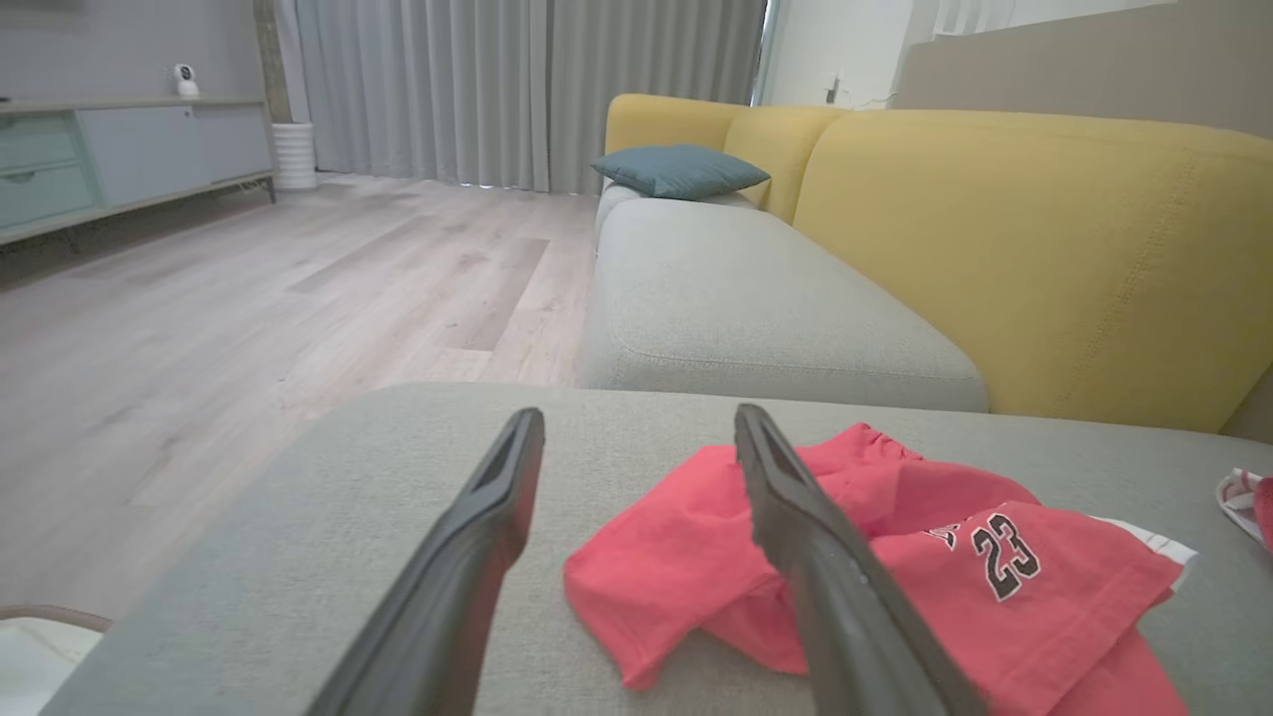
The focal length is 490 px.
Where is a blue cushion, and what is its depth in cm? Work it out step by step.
Position in the image: (687, 170)
Edges: (598, 172), (764, 172)
Apparent size = 764 - 598 = 166 px
Real size ~ 60.0 cm
Depth = focal length * real size / apparent size = 490 * 60.0 / 166 = 177.1 cm
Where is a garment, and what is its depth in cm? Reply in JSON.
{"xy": [1031, 583], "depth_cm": 21.9}
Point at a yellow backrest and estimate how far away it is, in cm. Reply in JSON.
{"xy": [1062, 232], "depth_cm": 62.1}
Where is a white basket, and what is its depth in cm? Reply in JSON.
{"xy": [293, 135], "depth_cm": 264.1}
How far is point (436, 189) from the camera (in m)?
3.238
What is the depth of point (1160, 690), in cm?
19.0
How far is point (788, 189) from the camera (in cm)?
163.3
